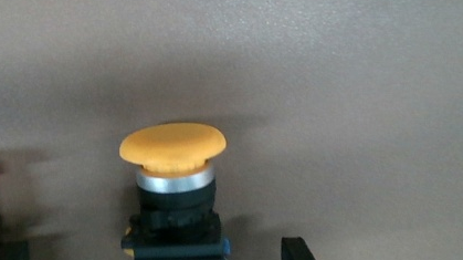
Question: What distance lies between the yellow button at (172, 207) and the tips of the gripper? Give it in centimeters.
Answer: 1.9 cm.

